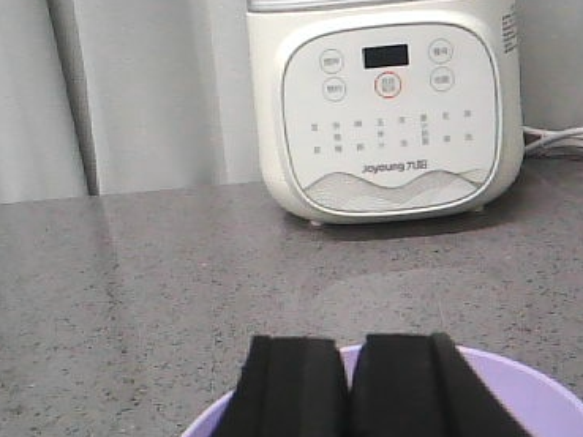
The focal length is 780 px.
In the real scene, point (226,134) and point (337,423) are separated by 0.657 metres, point to point.
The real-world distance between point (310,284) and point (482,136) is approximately 0.154 metres.
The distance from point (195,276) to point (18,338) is 0.115 metres.
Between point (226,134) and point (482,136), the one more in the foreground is point (482,136).
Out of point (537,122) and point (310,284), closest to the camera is point (310,284).
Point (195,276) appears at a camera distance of 0.539 metres.
